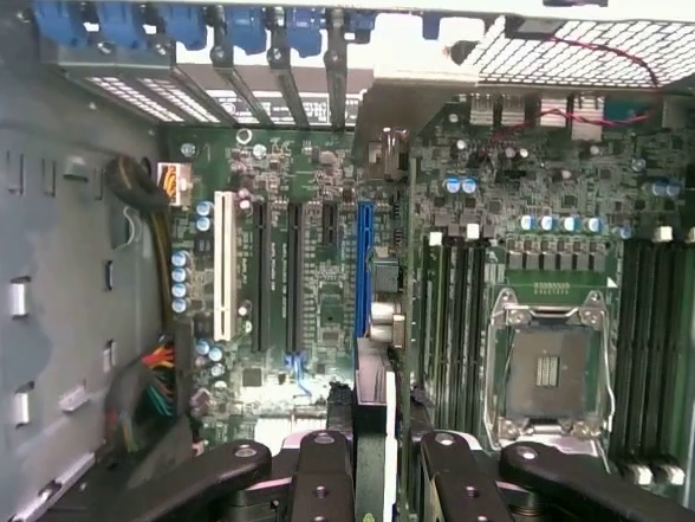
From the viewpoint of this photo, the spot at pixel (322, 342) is 28.4 cm away.
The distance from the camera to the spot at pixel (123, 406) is 21.8 cm.
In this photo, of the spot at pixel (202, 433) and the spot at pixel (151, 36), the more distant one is the spot at pixel (202, 433).
